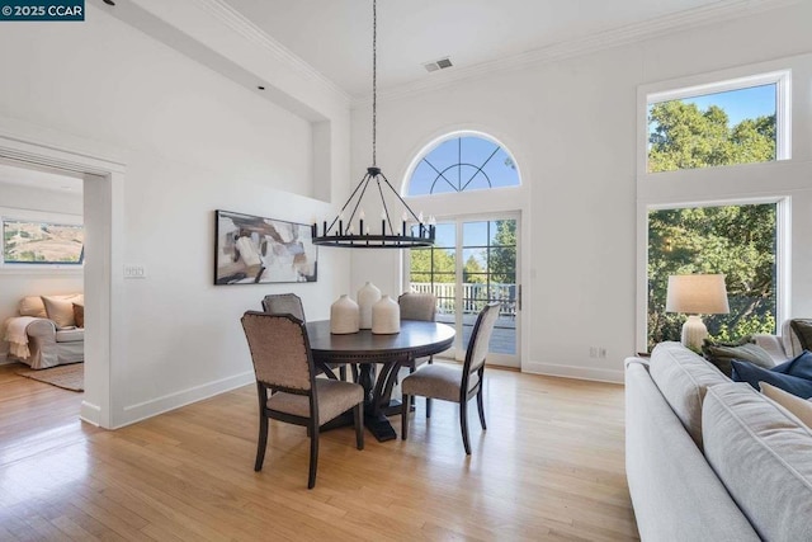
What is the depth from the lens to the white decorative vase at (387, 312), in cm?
290.0
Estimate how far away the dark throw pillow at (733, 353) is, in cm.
182.1
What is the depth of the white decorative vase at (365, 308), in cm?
321.7
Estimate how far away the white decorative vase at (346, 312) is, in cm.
294.5
